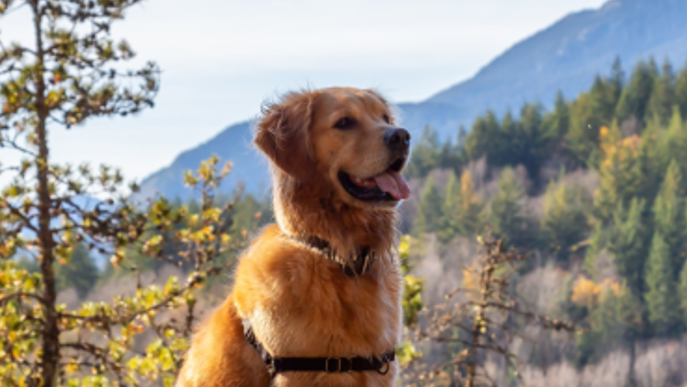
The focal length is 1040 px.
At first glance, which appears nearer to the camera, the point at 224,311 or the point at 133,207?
the point at 224,311

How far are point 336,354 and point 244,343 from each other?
470mm

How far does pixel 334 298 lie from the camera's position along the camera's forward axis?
13.9 ft

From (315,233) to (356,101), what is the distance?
0.59 m

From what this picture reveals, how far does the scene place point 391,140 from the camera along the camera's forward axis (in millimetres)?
4253

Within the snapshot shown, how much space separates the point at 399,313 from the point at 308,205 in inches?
23.8

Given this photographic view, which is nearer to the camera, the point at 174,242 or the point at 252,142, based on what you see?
the point at 252,142

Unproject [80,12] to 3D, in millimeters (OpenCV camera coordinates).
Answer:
(-2709, -1877, 11181)

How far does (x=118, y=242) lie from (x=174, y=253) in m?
1.27

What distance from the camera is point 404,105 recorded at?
518 centimetres

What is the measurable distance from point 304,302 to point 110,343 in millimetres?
7543

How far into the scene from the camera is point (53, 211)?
10853 millimetres

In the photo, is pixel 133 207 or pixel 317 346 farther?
pixel 133 207

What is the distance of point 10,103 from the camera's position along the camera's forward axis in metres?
10.6

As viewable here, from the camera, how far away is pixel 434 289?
67700 millimetres

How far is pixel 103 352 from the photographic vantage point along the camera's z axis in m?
11.0

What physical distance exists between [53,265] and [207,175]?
2.00 meters

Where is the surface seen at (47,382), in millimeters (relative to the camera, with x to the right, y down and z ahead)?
(-3005, 1937, 10817)

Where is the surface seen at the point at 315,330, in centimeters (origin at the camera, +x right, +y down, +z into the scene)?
(-11, 55, 418)

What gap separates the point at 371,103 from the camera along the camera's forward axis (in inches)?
178

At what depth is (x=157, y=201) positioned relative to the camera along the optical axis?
10943 millimetres
